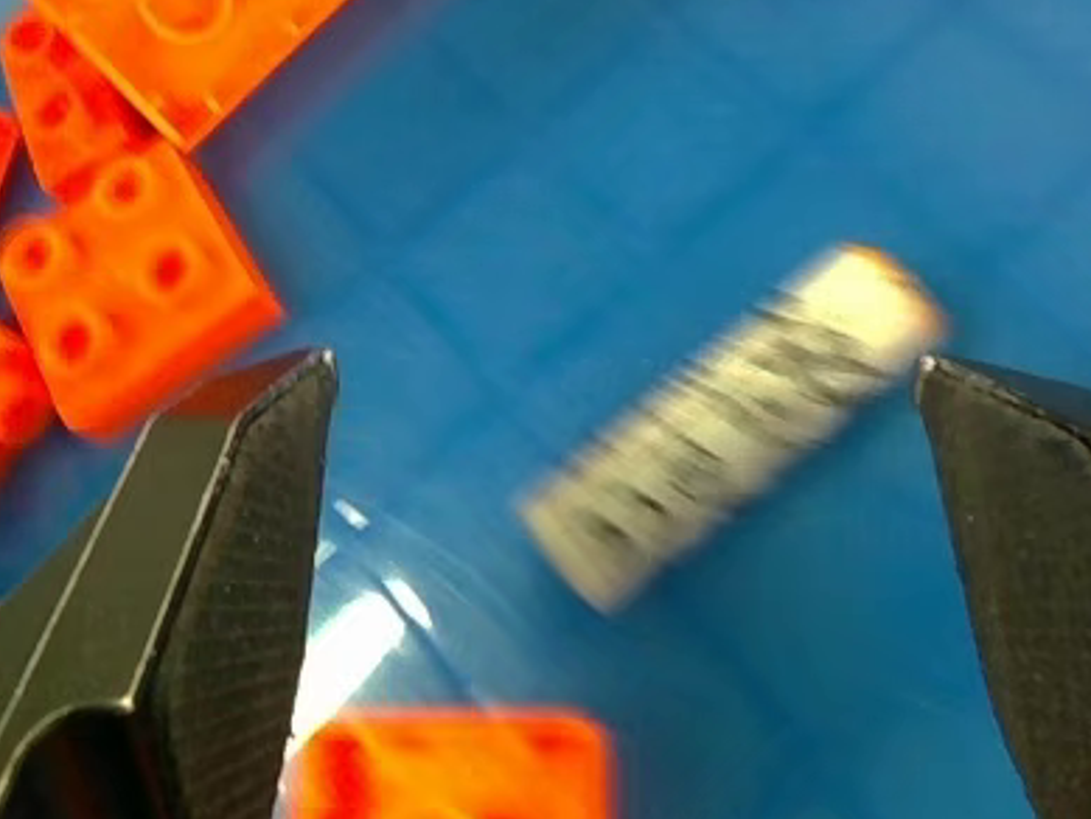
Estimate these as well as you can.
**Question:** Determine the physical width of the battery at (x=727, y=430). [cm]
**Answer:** 1.6 cm

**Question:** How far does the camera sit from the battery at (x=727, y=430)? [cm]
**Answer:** 12.5 cm

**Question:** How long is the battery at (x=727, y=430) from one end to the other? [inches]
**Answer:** 2.1 in

